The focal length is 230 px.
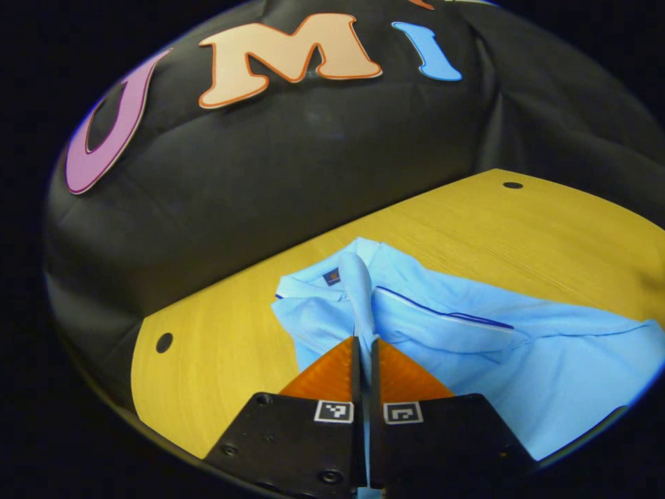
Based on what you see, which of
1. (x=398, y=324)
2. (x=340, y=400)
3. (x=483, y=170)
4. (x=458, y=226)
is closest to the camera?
(x=340, y=400)

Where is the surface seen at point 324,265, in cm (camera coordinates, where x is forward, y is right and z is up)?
(33.0, -1.2, -2.7)

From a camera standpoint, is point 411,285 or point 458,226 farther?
point 458,226

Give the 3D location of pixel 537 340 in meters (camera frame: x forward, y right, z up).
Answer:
(0.111, 0.171, -0.090)

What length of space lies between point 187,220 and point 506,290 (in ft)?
1.514

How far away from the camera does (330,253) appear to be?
0.365 m

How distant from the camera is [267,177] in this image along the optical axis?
33.9cm

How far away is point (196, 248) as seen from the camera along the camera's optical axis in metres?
0.344

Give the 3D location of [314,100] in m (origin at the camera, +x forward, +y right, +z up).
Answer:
(0.295, -0.043, 0.285)

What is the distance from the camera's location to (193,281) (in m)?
0.366

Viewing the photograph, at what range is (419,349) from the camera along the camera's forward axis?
160 millimetres

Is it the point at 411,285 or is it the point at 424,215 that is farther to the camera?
the point at 424,215

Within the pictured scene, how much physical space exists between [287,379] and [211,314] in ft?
0.663

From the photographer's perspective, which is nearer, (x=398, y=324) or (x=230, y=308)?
(x=398, y=324)

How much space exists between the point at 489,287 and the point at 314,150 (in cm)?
34.6

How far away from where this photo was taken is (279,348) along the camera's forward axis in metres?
0.221

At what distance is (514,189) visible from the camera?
36.2 centimetres

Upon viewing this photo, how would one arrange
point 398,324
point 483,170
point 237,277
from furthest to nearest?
point 483,170, point 237,277, point 398,324

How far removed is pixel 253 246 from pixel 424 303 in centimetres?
30.6

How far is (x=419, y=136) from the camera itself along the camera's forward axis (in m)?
0.388

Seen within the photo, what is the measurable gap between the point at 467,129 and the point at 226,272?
0.647m

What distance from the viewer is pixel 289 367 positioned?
19.4cm

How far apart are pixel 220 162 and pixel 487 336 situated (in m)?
0.422
